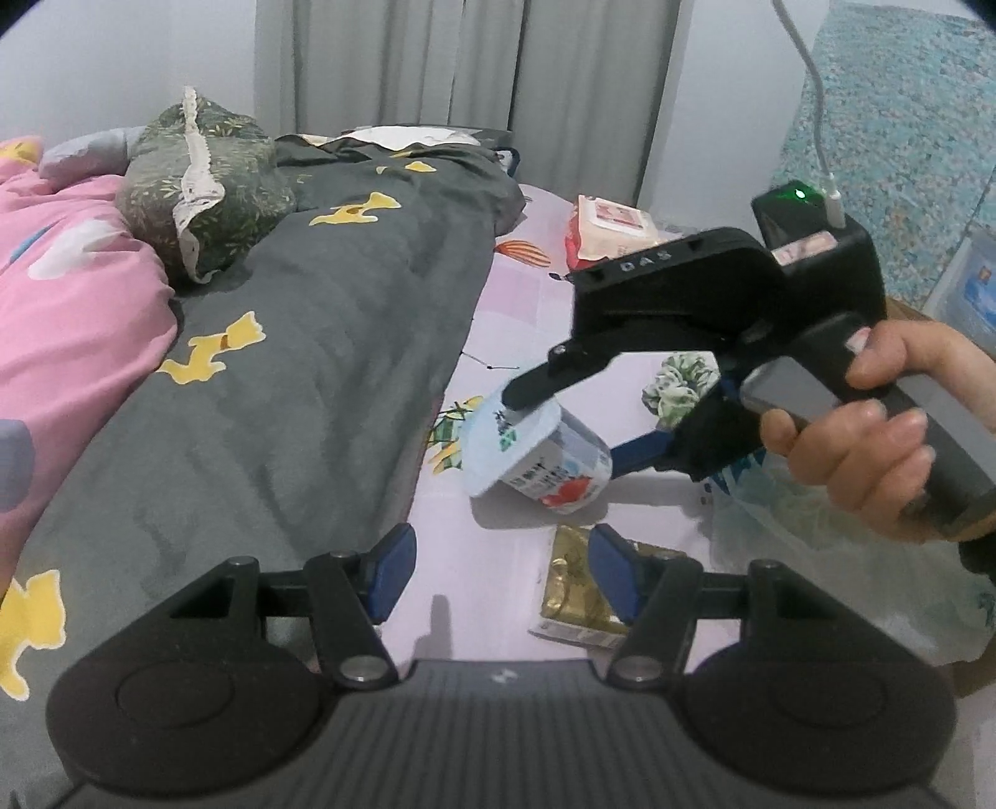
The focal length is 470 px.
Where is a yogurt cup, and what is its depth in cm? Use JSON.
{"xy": [541, 450], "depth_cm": 19.4}
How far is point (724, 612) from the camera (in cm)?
8.6
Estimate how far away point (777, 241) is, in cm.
17.7
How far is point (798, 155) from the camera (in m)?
1.444
